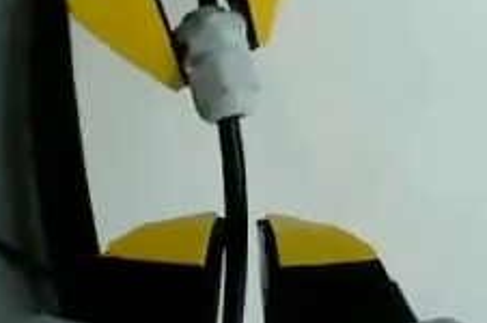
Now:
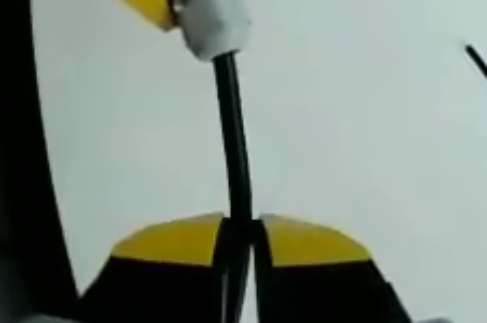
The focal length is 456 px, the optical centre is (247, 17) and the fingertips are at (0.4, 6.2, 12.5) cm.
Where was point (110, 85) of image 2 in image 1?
[149, 108]
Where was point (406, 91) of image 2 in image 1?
[439, 113]
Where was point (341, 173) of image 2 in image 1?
[374, 193]
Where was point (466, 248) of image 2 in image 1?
out of view
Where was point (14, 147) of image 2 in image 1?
[50, 172]
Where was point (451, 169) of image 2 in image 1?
[484, 189]
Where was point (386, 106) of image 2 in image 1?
[420, 128]
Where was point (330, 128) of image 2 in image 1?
[363, 149]
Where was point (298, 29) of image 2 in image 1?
[331, 51]
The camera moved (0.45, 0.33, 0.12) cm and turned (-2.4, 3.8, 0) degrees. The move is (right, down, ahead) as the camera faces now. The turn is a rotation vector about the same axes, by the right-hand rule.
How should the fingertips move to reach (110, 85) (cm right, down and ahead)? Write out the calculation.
Match in image 1: (149, 108)
Lens distortion: small
Corrected for the turn = (149, 108) rotated by (2.4, -3.8, 0) degrees = (118, 90)
Disparity in x = 118 − 110 = 8 px, too small to triangulate
Estimated depth ≈ 24.7 cm
Right of the camera ≈ -7.7 cm
Down from the camera ≈ 3.8 cm
From the fingertips = (right, down, depth) − fingertips = (-7.7, 3.8, 24.7) − (0.4, 6.2, 12.5) = (-8.1, -2.4, 12.2) cm
Between the fingers? no
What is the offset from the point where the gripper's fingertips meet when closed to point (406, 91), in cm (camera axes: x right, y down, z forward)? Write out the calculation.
Match in image 1: (439, 113)
Lens distortion: too large to triangulate
Estimated depth ≈ 35.1 cm
Right of the camera ≈ 12.9 cm
Down from the camera ≈ 6.0 cm
From the fingertips = (right, down, depth) − fingertips = (12.9, 6.0, 35.1) − (0.4, 6.2, 12.5) = (12.5, -0.2, 22.6) cm
Between the fingers? no
